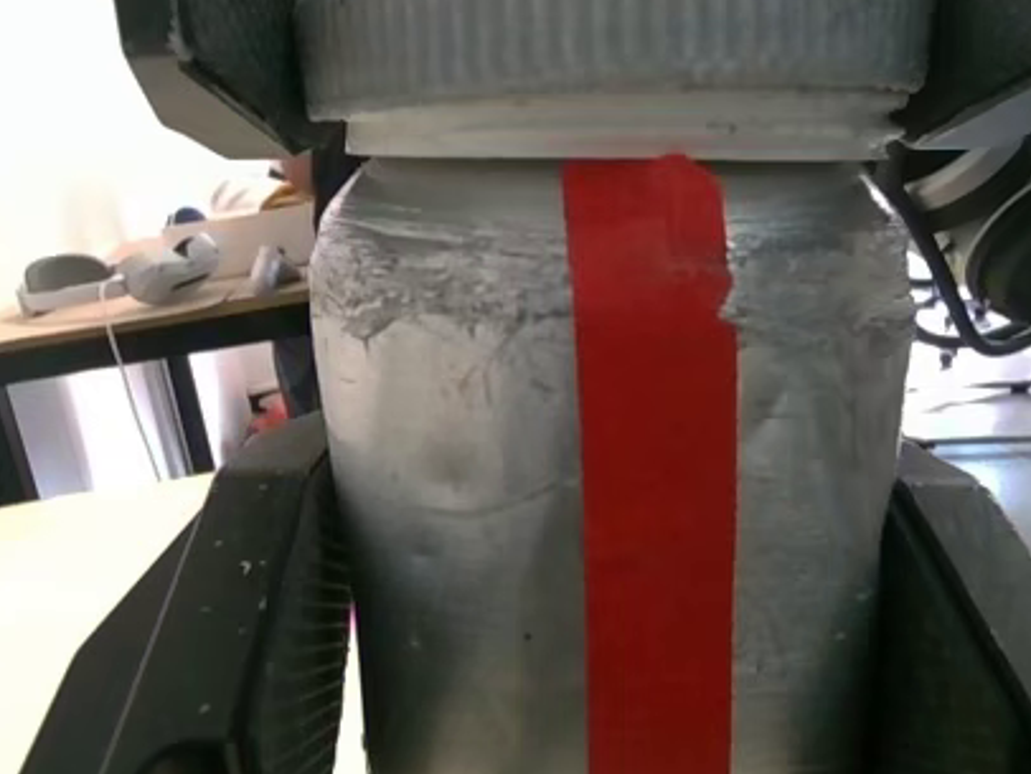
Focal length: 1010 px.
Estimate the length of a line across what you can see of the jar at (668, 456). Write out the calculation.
Physical size: about 4.2 cm
Endpoints: (331, 456), (895, 456)
Apparent size = 895 - 331 = 564 px
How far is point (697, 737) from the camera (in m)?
0.07
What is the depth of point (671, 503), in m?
0.07
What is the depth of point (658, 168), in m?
0.06
